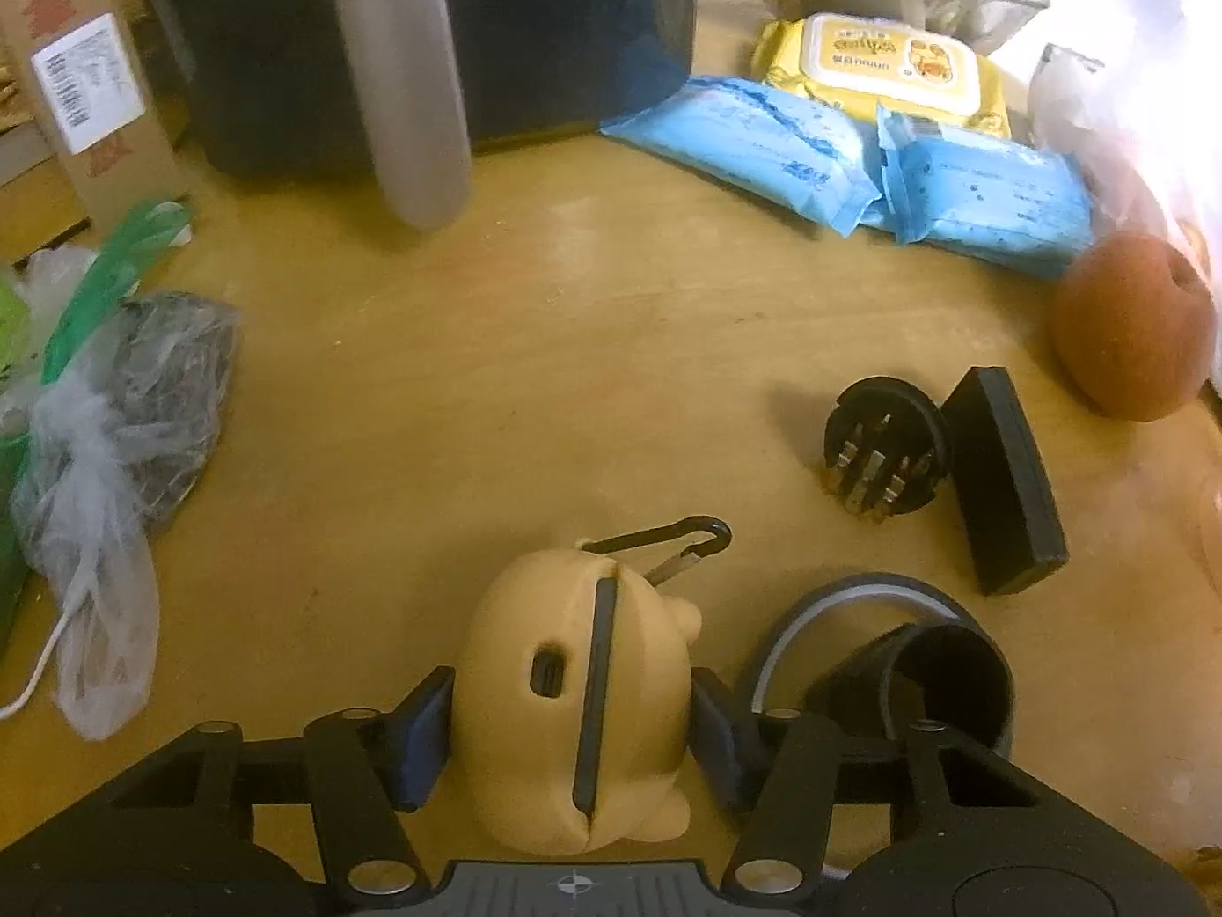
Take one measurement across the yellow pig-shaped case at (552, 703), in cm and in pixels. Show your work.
True span ~ 4.6 cm
Opposite edges: (452, 697), (687, 711)
Apparent span = sqrt((687 - 452)**2 + (711 - 697)**2) = 235 px
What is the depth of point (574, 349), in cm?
21.6
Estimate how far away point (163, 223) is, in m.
0.236
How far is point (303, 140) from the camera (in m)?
0.231
